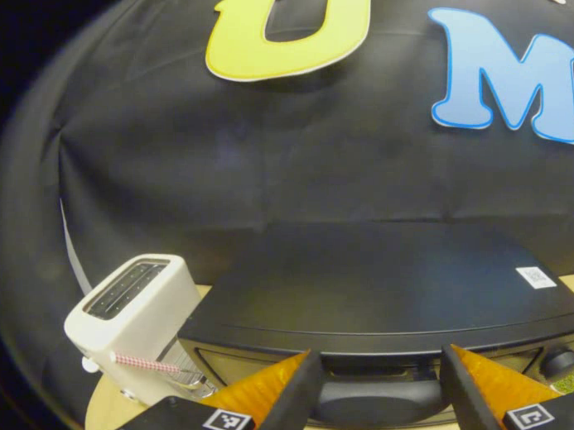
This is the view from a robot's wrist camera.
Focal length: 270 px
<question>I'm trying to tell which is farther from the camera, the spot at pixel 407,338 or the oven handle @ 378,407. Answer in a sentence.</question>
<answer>My answer is the spot at pixel 407,338.</answer>
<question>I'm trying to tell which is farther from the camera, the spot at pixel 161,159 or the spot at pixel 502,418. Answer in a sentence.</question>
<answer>My answer is the spot at pixel 161,159.</answer>
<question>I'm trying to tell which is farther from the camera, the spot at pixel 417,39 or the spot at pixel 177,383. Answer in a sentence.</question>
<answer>My answer is the spot at pixel 417,39.</answer>
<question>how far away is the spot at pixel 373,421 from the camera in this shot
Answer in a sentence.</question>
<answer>It's about 10.6 cm away.</answer>
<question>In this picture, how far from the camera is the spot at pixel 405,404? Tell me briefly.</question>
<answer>About 9.8 cm.</answer>
